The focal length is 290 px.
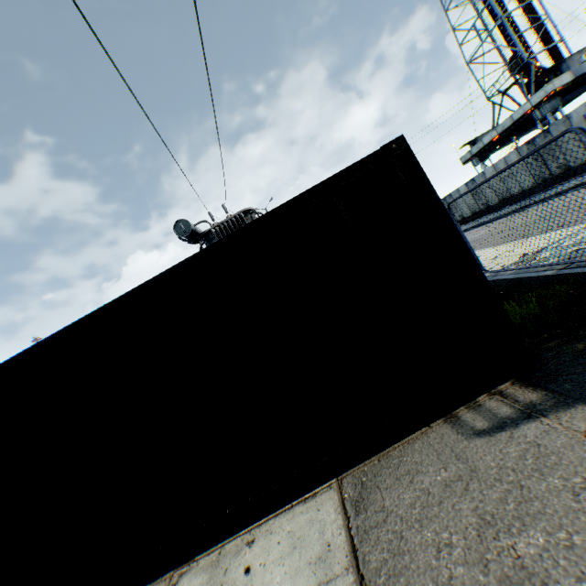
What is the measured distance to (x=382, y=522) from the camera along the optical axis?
2449 millimetres

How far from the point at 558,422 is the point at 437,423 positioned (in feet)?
3.53

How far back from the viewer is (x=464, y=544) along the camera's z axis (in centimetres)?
196

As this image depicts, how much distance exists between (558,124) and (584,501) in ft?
75.1

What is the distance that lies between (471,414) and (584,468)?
1106 millimetres

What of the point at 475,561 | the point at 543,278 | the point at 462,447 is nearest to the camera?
the point at 475,561

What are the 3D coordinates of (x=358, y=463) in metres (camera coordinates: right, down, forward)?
(0.74, 1.93, 3.30)

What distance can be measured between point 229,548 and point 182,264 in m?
3.14

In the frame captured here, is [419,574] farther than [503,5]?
No

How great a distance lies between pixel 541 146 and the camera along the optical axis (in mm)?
4543

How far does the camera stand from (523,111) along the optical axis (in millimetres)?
26906

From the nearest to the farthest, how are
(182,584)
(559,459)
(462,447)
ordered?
(559,459) → (462,447) → (182,584)

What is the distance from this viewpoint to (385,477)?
290 centimetres

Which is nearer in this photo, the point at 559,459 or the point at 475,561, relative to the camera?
the point at 475,561

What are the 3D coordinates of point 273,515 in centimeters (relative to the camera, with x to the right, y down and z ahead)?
(-22, 248, 328)

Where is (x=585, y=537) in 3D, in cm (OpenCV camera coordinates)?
(166, 139, 166)

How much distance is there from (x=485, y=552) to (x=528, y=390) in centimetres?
176

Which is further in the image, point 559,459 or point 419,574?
point 559,459

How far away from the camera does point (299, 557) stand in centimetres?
256

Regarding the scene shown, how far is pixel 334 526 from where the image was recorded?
268 cm

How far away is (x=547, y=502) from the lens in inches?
76.2

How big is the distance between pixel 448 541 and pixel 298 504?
1.68m

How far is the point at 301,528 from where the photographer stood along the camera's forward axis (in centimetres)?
286
